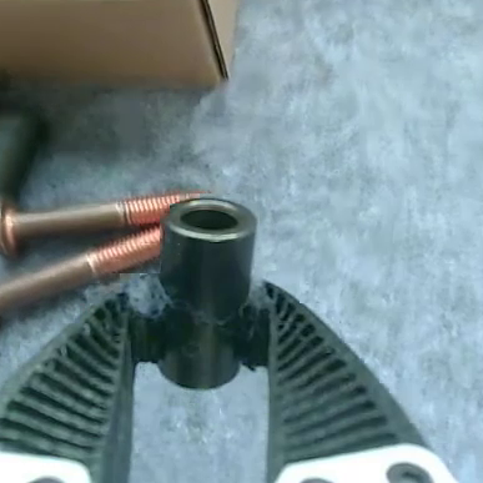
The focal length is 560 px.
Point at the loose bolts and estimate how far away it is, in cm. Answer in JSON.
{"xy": [70, 219], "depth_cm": 18.0}
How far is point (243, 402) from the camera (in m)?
0.164
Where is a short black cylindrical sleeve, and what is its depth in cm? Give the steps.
Pixel: (209, 245)
Endpoints: (200, 389), (210, 198)
Size in pixels = sqrt((210 - 200)**2 + (389 - 198)**2) = 191 px
Physical size ~ 3.8 cm
Depth = focal length * physical size / size in pixels = 560 * 3.8 / 191 = 11.1 cm
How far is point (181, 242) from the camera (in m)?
0.103
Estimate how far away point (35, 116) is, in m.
0.197
